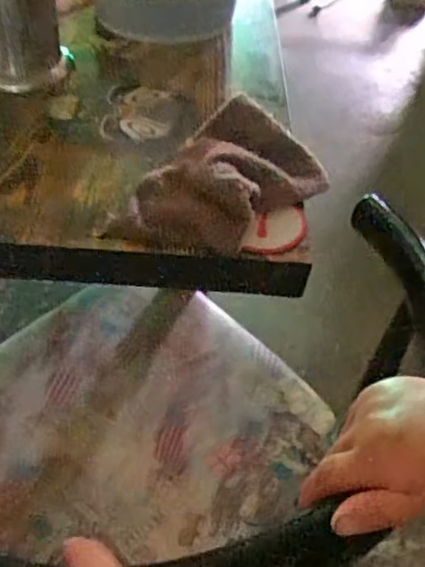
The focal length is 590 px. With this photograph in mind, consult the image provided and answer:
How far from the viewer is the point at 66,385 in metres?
0.76

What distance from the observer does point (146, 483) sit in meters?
0.69

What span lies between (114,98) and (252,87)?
17.3 cm

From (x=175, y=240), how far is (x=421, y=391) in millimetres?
246

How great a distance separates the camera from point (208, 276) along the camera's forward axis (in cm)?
53.9

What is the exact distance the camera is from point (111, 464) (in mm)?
694

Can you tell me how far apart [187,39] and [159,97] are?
13.4 centimetres

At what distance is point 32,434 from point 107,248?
30.8 cm

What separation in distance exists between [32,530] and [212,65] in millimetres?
599

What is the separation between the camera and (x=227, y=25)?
0.79 metres

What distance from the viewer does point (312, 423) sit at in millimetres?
759

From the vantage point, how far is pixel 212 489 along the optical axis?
0.69m

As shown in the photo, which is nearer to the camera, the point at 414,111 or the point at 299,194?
the point at 299,194

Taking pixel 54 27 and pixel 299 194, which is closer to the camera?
pixel 299 194

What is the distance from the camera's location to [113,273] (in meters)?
0.54

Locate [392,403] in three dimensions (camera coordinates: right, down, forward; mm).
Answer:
(110, 74, 371)

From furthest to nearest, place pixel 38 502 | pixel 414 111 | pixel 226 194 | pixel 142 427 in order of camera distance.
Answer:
pixel 414 111, pixel 142 427, pixel 38 502, pixel 226 194

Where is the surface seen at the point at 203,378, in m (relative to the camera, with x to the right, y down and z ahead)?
(-0.012, 0.128, 0.791)

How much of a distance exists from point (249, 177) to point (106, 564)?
1.126 feet

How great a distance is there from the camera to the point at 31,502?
65.6cm

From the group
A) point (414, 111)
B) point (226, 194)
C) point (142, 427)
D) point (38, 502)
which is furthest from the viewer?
point (414, 111)

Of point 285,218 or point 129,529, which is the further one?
point 129,529

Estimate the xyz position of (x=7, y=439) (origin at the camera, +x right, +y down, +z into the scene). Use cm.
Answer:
(-24.6, 18.8, 69.7)
